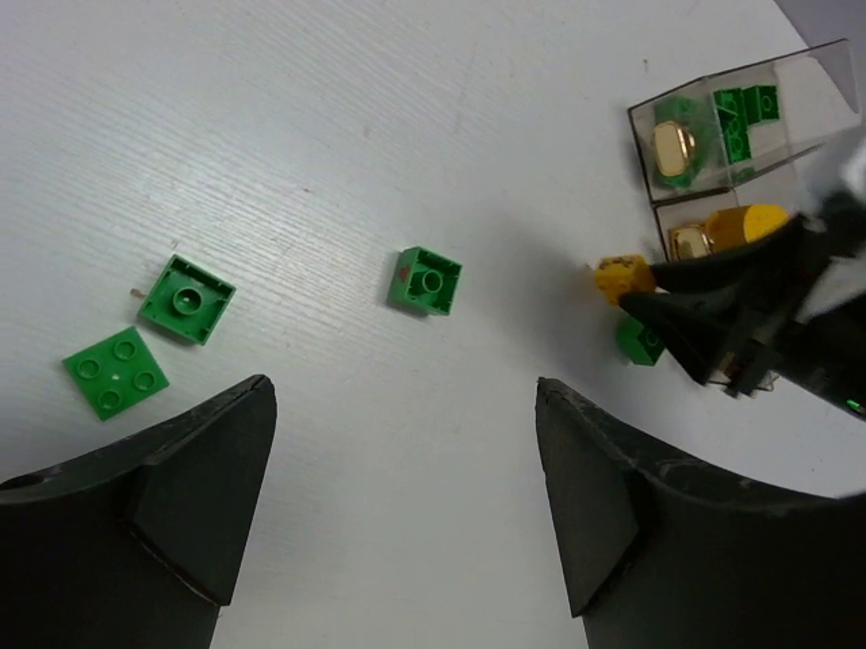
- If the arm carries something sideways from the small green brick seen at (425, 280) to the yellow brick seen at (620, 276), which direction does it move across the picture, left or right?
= right
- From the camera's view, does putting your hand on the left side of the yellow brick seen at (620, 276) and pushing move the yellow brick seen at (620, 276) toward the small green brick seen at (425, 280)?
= no
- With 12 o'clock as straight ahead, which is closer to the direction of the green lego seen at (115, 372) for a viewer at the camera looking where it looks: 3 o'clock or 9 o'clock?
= 9 o'clock
